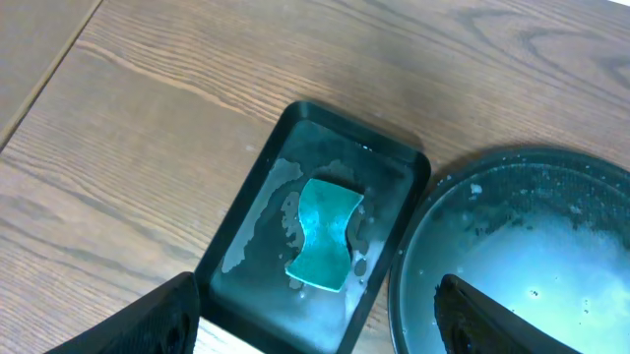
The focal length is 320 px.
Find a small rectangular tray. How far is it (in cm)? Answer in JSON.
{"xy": [291, 318], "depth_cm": 36.8}
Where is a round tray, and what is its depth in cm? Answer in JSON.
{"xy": [519, 227], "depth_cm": 37.6}
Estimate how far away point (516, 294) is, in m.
0.359
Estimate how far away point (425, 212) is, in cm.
38.3
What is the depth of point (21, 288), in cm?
39.2
